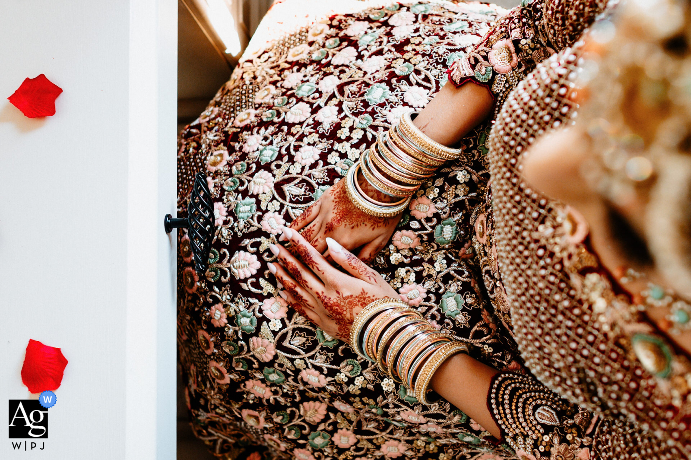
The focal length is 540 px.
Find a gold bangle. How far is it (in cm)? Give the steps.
Pixel: (368, 205)
Opposite edges: (345, 183), (397, 215)
Apparent size = √((397 - 345)² + (215 - 183)²) = 61 px
Real size ≈ 6.7 cm
Depth = focal length · real size / apparent size = 540 · 6.7 / 61 = 59.3 cm
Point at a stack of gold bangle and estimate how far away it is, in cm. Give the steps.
Pixel: (402, 344)
Opposite edges: (358, 315), (437, 369)
Apparent size = √((437 - 358)² + (369 - 315)²) = 96 px
Real size ≈ 9.8 cm
Depth = focal length · real size / apparent size = 540 · 9.8 / 96 = 55.1 cm
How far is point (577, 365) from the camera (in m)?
0.37
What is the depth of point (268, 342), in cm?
62.5
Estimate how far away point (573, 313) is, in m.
0.36
